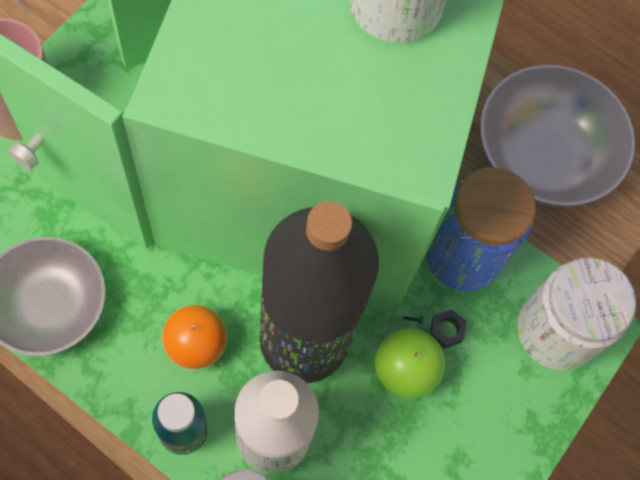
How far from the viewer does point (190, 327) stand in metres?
0.887

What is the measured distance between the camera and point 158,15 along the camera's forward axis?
97.6cm

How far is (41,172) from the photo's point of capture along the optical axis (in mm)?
958

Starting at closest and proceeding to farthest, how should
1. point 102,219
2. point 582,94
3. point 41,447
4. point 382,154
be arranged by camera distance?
point 382,154
point 102,219
point 582,94
point 41,447

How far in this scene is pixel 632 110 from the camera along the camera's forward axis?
5.902 ft

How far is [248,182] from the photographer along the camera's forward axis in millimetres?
763

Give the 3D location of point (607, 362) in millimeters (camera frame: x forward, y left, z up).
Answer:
(961, -286, -122)

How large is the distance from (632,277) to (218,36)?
1.142 meters

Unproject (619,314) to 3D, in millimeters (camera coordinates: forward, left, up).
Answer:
(859, -266, -66)

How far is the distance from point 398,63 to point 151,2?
1.040ft

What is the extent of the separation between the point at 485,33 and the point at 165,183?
0.290 metres

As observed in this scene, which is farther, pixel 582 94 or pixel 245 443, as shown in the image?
pixel 582 94

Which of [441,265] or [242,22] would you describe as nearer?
[242,22]

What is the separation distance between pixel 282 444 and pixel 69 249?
12.09 inches

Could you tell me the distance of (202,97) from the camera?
2.392ft

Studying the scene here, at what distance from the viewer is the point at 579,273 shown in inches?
34.25

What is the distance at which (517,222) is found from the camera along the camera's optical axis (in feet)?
2.793
